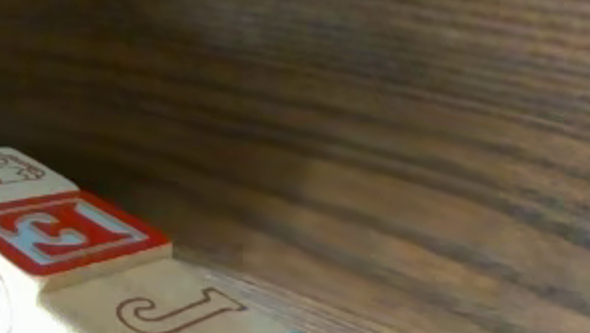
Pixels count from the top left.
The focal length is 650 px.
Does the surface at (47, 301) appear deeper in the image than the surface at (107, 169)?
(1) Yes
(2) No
(2)
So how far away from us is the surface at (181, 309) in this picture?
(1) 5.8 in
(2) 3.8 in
(2)
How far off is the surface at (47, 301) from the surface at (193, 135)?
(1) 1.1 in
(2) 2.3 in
(2)
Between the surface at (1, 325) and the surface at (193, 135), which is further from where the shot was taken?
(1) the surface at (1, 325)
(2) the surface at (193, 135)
(2)
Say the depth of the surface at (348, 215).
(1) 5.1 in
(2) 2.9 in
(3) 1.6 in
(1)
